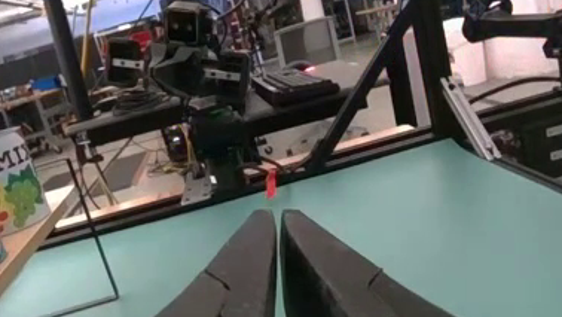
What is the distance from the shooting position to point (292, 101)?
1.131 m

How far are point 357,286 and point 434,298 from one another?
0.385 m

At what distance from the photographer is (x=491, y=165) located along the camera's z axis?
0.658 m

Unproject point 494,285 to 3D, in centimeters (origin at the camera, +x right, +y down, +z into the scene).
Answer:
(17.6, 10.5, 42.0)

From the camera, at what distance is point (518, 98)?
863 mm

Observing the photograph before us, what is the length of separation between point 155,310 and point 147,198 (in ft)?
1.229

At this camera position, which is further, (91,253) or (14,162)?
(91,253)

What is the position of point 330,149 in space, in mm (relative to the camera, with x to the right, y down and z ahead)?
(76, -15, 774)

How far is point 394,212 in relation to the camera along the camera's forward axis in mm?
596

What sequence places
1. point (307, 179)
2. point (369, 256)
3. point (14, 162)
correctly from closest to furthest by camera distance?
1. point (14, 162)
2. point (369, 256)
3. point (307, 179)

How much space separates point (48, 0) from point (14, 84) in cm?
402.7

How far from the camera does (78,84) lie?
1.142 meters

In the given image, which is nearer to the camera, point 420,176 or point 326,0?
point 420,176

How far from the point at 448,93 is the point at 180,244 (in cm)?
46.0

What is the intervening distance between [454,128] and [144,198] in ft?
1.759

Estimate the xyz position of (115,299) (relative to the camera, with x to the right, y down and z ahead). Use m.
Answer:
(-0.194, 0.165, 0.548)

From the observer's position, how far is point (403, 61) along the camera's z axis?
2.667 feet

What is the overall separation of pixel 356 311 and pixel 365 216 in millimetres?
552

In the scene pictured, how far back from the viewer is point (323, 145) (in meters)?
0.772

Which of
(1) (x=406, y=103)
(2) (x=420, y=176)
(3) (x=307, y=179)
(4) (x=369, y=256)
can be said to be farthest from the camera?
(1) (x=406, y=103)

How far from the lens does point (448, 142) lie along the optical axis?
785 millimetres

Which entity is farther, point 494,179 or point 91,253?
point 91,253

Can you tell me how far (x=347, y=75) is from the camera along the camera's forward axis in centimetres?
126.3
